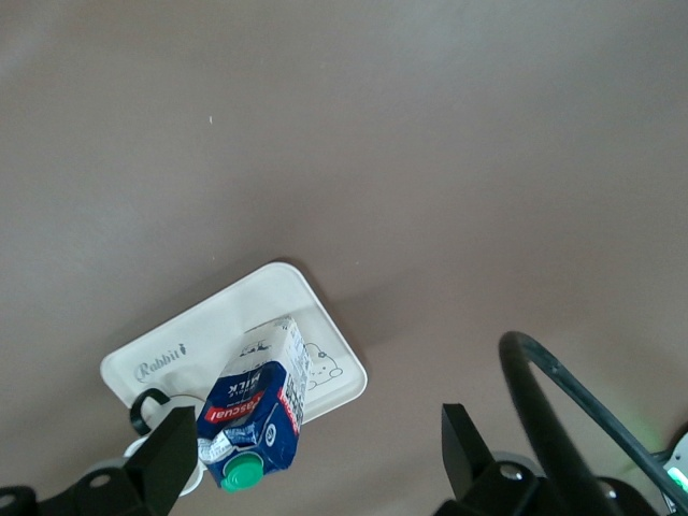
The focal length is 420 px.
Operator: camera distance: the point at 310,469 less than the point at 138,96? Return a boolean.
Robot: False
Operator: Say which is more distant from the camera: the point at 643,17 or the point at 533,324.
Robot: The point at 533,324.
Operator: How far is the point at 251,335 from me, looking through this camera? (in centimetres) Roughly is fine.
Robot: 50 cm.
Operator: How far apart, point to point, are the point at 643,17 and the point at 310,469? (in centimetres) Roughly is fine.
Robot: 68 cm.
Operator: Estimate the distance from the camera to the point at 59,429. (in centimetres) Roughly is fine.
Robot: 58 cm.
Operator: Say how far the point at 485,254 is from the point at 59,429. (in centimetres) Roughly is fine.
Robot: 62 cm.
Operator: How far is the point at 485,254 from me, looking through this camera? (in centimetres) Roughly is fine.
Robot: 50 cm.
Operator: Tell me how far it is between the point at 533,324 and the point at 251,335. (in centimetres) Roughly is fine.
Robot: 36 cm.
